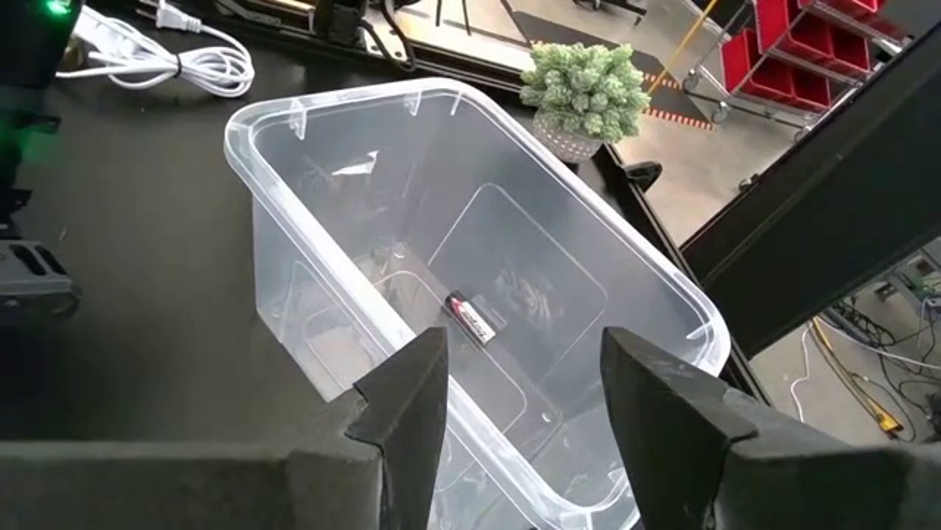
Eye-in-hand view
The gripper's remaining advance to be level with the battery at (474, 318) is 26 centimetres.
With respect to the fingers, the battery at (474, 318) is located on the left.
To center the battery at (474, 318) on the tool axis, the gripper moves 1 centimetre left and 12 centimetres down.
